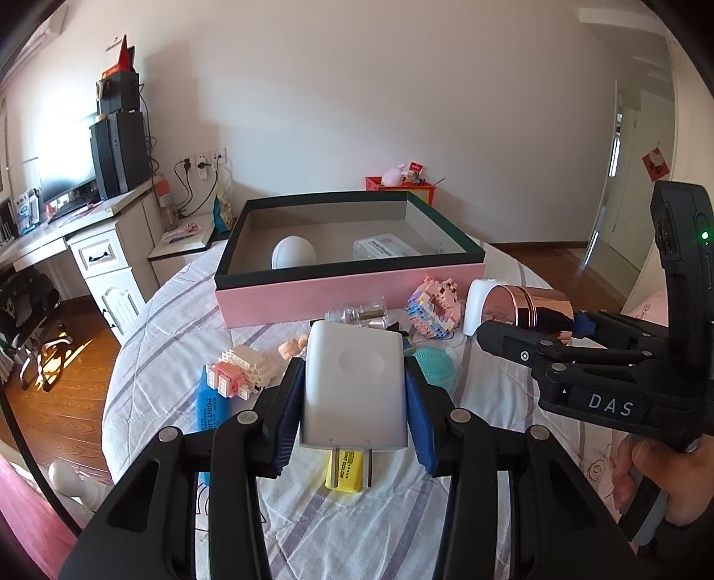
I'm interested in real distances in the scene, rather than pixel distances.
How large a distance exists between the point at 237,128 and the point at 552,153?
2275 mm

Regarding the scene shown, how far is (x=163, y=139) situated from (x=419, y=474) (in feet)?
5.178

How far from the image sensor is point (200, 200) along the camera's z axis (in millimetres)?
1217

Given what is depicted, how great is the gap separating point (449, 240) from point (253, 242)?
0.281 m

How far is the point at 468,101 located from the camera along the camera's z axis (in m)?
1.253

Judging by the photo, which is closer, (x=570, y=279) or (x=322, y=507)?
(x=322, y=507)

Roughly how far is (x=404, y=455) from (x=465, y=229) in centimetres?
189.4

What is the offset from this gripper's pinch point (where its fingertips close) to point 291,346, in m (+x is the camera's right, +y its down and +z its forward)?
(-0.041, 0.003, 0.059)

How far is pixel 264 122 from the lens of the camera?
1.113 metres

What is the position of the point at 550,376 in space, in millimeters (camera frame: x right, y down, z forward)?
(81, 34, 86)

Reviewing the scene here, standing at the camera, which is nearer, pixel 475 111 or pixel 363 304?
pixel 363 304

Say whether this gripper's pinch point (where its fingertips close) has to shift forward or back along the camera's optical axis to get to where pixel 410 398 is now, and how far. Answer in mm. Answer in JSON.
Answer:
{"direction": "back", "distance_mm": 37}

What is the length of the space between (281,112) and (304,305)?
1.270 m

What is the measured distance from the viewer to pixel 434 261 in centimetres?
26.4

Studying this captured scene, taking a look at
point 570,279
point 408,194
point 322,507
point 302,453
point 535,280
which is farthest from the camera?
point 570,279

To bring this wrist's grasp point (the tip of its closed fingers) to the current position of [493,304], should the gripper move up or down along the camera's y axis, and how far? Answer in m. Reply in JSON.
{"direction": "up", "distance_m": 0.028}

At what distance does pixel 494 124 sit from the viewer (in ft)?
4.493

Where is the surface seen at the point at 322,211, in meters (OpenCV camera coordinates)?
(-0.046, -0.136, 0.444)

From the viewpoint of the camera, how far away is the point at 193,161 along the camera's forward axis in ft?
3.633

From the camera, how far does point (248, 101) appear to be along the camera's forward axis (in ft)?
3.371

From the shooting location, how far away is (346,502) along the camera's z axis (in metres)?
0.131

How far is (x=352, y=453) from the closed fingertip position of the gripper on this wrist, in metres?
0.069

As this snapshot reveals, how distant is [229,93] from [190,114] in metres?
0.218

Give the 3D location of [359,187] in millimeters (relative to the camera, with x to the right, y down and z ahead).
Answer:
(50, -586, 1445)

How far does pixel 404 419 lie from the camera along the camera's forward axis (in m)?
0.095

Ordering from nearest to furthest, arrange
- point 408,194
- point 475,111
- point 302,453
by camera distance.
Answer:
point 302,453 → point 408,194 → point 475,111

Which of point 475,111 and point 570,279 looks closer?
point 475,111
